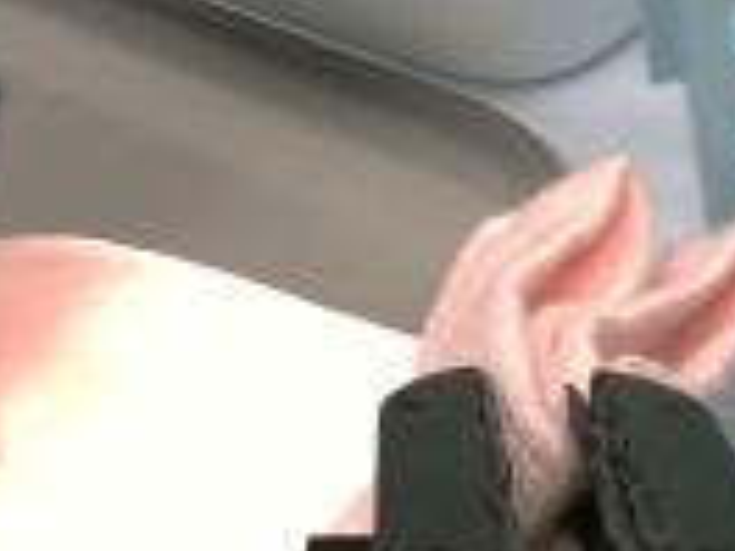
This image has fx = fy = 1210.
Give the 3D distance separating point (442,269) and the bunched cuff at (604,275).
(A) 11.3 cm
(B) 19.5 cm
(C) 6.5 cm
(A) 11.3 cm
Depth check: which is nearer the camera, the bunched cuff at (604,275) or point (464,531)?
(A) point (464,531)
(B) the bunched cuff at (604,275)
(A) point (464,531)
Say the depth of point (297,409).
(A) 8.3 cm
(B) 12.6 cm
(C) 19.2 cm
(C) 19.2 cm
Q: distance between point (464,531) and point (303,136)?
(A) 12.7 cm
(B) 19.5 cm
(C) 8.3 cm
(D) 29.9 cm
(B) 19.5 cm
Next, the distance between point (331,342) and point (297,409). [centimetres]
1.2 cm
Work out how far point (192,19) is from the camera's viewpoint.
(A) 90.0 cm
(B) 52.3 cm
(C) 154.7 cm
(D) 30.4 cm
(D) 30.4 cm
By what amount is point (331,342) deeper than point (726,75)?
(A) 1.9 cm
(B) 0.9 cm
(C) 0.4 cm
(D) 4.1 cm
(D) 4.1 cm
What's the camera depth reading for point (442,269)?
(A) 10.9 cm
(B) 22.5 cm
(B) 22.5 cm
